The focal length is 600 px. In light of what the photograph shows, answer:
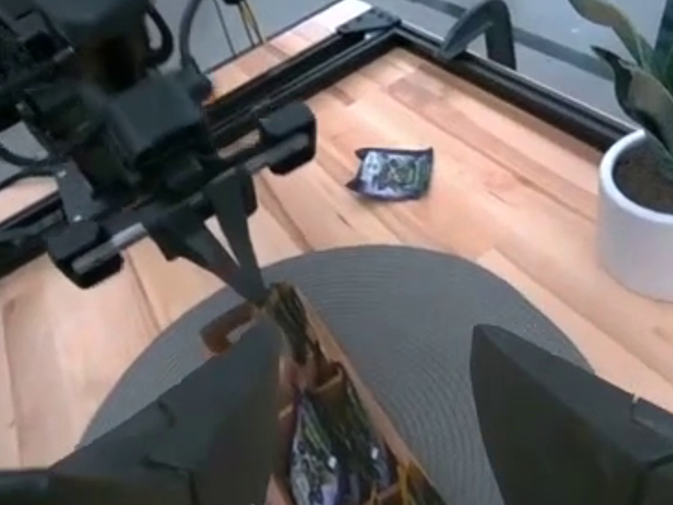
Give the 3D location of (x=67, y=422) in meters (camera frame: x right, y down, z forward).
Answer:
(-0.212, 0.134, 0.467)

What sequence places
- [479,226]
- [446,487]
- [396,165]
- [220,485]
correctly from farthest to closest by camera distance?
[396,165] > [479,226] > [446,487] > [220,485]

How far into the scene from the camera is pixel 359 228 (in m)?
0.53

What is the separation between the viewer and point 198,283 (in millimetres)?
534

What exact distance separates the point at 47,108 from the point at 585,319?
1.595 ft

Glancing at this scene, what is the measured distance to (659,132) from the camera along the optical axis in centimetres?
33.1

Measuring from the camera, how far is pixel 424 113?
0.61 meters

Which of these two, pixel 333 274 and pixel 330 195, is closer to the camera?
pixel 333 274

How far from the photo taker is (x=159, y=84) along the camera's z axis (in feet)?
1.05

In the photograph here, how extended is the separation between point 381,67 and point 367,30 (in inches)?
2.53

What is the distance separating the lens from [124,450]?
6.1 centimetres

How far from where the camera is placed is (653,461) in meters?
0.06

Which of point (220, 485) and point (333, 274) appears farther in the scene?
point (333, 274)

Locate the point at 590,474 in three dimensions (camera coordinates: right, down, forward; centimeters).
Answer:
(2.9, 2.6, 7.0)

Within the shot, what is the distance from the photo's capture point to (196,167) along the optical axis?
36.2cm

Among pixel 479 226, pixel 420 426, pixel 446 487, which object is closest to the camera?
pixel 446 487

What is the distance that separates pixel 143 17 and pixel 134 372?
27.8 cm

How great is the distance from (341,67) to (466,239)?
31.8 centimetres

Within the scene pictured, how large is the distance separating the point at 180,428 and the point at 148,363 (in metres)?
0.44

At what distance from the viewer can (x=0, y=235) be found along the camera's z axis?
0.62 meters

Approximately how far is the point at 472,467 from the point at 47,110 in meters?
0.47

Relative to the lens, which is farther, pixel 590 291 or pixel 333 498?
pixel 590 291

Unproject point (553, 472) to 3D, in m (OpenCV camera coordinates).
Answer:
(0.028, 0.029, 0.078)
